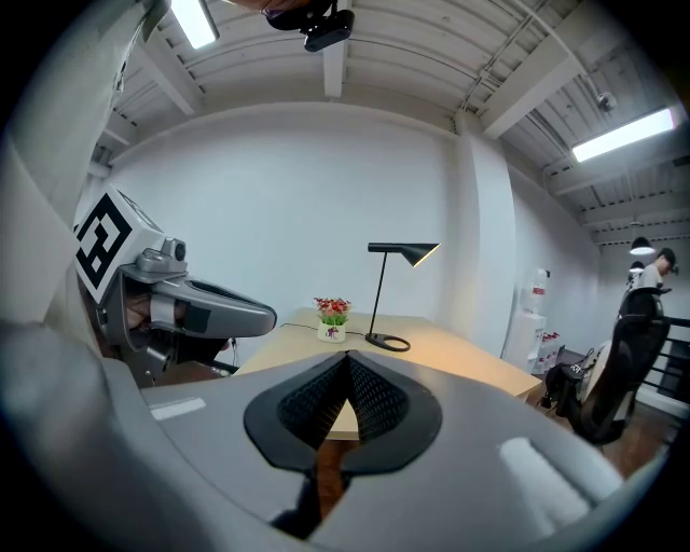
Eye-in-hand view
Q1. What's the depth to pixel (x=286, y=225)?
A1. Approx. 46.4 in.

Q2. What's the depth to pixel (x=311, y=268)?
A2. Approx. 46.9 in.

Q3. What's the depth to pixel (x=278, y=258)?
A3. Approx. 46.2 in.

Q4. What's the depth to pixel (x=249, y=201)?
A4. Approx. 45.5 in.

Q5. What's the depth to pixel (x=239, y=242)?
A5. Approx. 45.3 in.

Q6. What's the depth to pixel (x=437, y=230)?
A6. Approx. 50.0 in.

